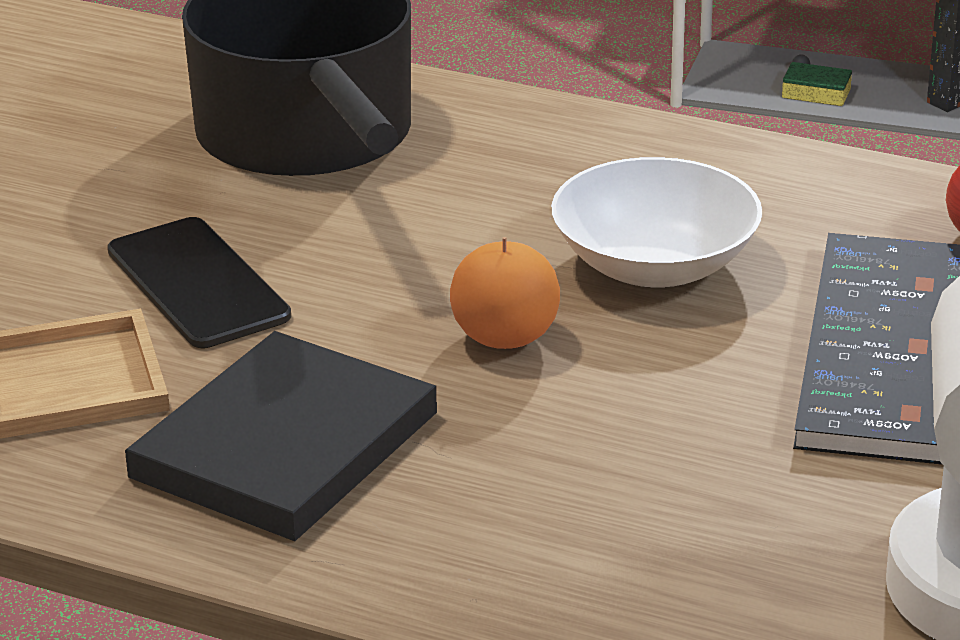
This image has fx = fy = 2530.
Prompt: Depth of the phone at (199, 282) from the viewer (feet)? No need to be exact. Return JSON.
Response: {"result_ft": 6}

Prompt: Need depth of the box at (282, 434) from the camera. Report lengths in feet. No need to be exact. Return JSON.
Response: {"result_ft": 5}

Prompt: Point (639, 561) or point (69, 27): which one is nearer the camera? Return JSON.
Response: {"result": "point (639, 561)"}

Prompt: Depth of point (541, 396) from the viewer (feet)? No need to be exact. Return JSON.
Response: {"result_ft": 5}

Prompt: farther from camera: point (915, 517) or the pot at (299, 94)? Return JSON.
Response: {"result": "pot at (299, 94)"}

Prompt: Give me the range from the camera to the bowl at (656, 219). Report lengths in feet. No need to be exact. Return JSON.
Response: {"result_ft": 6}

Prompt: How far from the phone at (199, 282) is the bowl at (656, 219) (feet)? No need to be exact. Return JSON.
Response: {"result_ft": 1}

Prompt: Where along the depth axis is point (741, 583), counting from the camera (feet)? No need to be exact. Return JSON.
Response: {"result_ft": 5}

